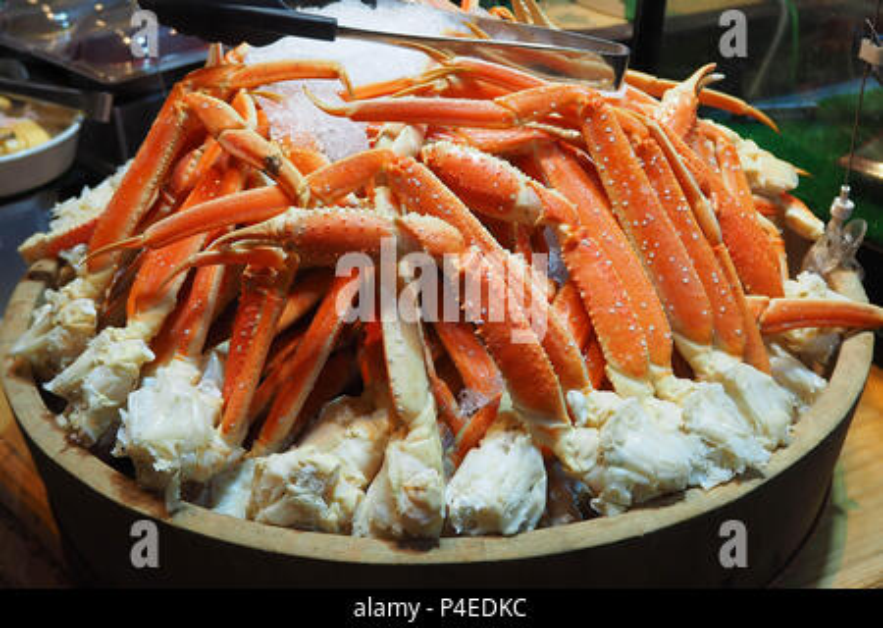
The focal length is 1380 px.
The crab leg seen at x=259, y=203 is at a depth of 83 cm.
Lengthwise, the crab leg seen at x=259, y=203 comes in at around 18 cm.
